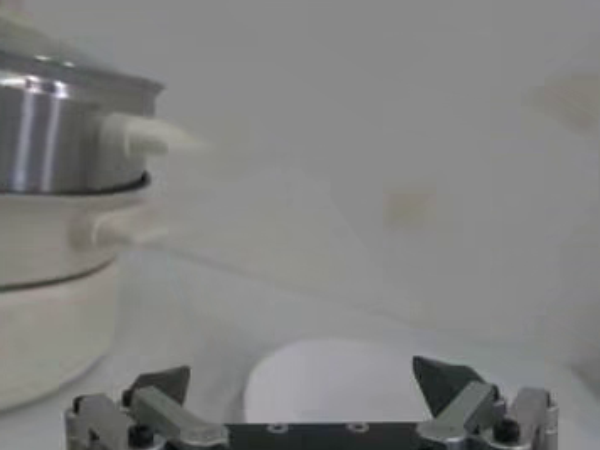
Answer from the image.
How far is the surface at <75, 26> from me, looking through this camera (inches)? 28.2 in
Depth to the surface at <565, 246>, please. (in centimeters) 68.9 cm
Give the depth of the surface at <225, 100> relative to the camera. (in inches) 27.6 in
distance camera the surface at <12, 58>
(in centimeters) 27.3 cm
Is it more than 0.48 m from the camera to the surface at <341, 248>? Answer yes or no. yes
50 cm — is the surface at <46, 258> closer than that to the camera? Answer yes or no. yes
